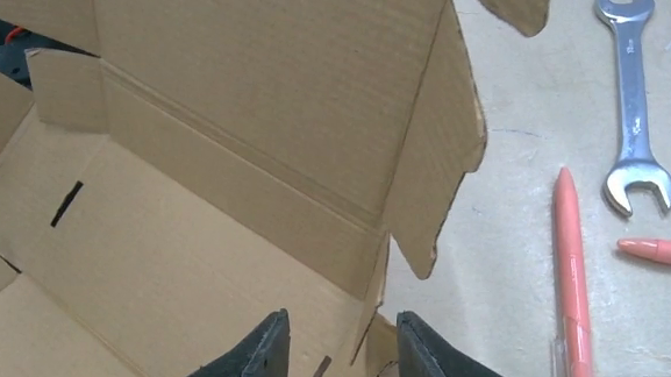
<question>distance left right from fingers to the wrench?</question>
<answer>About 15.4 cm to the right, I think.</answer>
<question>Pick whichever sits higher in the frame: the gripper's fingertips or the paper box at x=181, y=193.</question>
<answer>The paper box at x=181, y=193 is higher in the frame.</answer>
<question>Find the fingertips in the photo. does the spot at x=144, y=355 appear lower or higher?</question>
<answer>The spot at x=144, y=355 is lower in the photo.</answer>
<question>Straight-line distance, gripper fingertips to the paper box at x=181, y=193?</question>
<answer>roughly 15.8 cm</answer>
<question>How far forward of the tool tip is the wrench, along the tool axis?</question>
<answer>The wrench: 11.7 cm.</answer>
